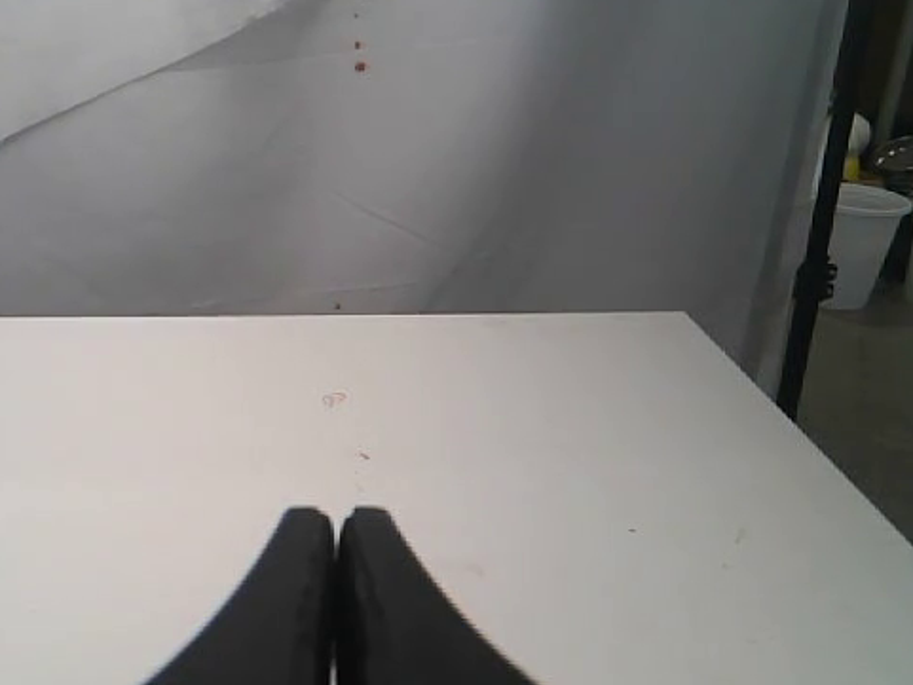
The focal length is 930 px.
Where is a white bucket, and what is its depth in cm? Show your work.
Position in the image: (870, 211)
Edge pixels: (853, 307), (877, 188)
Apparent span = sqrt((877 - 853)**2 + (307 - 188)**2) = 121 px
Actual span ~ 36.2 cm
Distance from the camera = focal length * actual span / apparent span = 930 * 36.2 / 121 = 278.2 cm
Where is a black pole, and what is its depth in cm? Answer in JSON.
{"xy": [815, 276], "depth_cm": 96.2}
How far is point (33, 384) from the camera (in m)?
0.604
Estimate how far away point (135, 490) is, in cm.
50.0
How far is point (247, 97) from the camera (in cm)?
91.5
